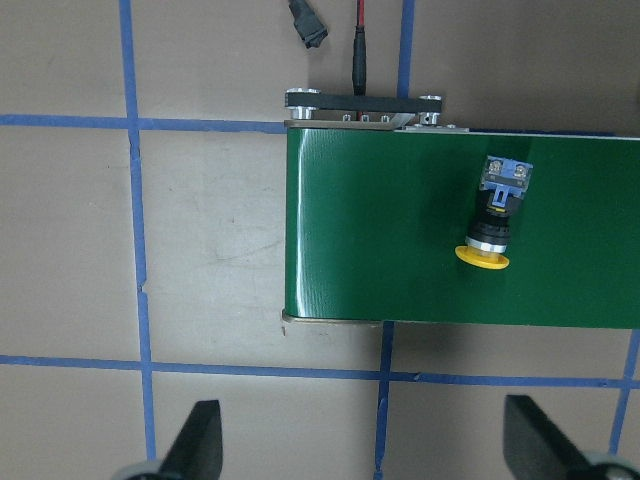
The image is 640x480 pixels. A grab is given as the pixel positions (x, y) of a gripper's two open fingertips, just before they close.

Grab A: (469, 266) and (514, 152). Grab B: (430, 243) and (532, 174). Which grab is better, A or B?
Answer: A

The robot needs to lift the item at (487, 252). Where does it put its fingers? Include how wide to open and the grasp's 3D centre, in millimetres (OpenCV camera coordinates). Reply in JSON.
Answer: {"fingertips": [[461, 204], [524, 218]], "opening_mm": 49, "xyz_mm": [128, -23, 348]}

